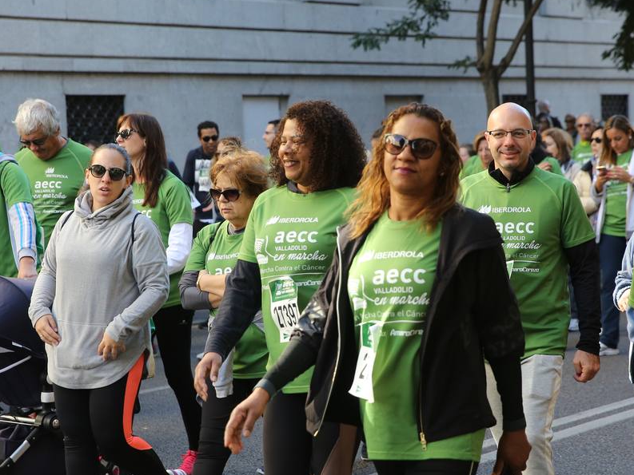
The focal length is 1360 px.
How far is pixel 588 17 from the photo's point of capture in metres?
29.6

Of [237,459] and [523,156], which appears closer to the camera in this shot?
[523,156]

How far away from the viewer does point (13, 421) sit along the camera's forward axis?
22.0 feet

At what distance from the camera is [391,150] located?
13.3 feet

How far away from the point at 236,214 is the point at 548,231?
1434mm

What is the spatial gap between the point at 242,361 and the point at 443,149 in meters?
2.20

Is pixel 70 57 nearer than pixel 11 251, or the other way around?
pixel 11 251

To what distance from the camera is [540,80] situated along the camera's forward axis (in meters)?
28.1

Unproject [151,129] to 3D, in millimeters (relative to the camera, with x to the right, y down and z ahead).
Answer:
(-888, -579, 7336)

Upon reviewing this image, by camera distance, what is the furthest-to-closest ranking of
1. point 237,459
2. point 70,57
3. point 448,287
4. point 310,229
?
1. point 70,57
2. point 237,459
3. point 310,229
4. point 448,287

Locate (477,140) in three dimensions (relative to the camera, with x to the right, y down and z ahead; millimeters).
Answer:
(1312, -790, 11126)

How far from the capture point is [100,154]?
6.01 meters

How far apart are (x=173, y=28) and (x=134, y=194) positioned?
42.7 feet

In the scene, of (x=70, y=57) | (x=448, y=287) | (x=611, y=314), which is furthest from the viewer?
(x=70, y=57)

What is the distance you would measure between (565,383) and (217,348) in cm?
546

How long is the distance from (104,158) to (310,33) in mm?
16823

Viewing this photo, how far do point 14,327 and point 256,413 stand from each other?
9.72 ft

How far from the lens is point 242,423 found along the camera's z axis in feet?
13.0

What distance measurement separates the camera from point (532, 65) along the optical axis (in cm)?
2153

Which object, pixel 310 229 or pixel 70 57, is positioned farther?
pixel 70 57

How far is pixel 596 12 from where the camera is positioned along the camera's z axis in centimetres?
2995

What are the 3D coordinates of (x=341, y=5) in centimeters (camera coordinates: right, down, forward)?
(42, -393, 2308)

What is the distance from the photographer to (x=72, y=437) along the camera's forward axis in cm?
593
